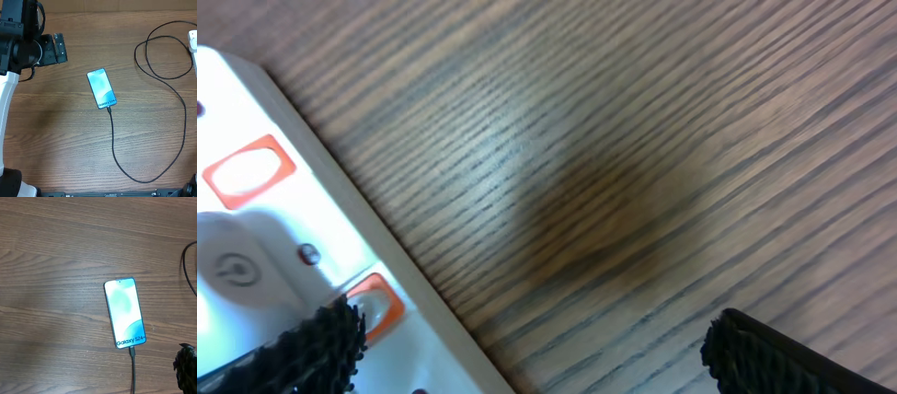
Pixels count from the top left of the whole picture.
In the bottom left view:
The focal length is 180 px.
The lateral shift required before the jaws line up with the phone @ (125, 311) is 10 cm right.
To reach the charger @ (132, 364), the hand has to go right.
